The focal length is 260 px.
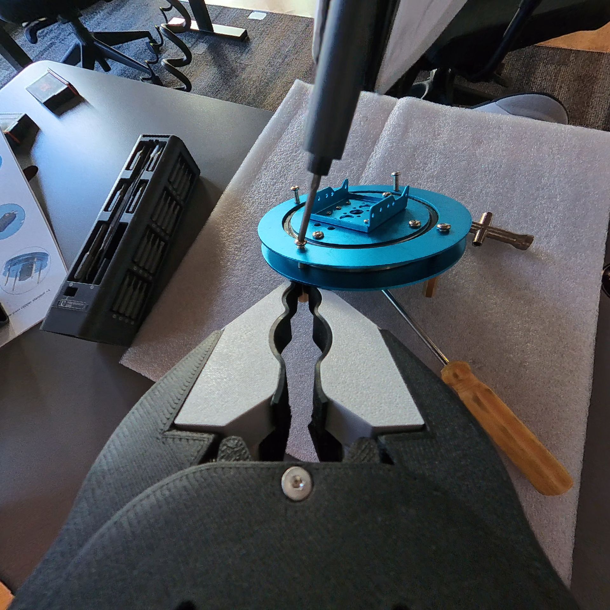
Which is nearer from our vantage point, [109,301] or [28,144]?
[109,301]

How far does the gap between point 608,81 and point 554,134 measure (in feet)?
5.493

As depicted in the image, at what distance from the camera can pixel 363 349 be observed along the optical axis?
0.087m

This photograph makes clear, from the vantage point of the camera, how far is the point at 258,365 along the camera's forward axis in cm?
8.1

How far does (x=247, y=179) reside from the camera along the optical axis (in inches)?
9.17

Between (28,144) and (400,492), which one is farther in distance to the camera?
(28,144)

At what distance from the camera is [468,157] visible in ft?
0.690

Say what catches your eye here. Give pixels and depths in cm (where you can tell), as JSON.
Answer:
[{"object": "wooden-handled screwdriver", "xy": [501, 425], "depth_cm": 13.1}, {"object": "small blue bracket", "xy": [359, 213], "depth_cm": 14.3}, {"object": "brass standoff", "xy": [303, 294]}, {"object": "foam sheet", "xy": [495, 158], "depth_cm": 20.7}, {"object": "screw", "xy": [299, 243], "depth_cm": 12.4}, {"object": "black bit case", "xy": [122, 237], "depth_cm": 17.6}]

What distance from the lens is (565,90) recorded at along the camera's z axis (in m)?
1.129

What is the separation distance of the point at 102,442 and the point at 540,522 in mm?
257

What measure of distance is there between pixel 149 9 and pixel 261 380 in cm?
290.9

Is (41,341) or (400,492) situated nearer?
(400,492)

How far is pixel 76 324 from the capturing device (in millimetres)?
157

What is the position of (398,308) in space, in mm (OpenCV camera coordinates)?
(61, 2, 167)

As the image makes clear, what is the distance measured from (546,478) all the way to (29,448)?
0.307m

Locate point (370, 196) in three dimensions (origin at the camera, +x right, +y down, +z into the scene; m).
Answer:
(0.040, -0.065, 0.154)

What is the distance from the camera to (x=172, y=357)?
0.184 m

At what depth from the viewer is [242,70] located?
144.7 centimetres
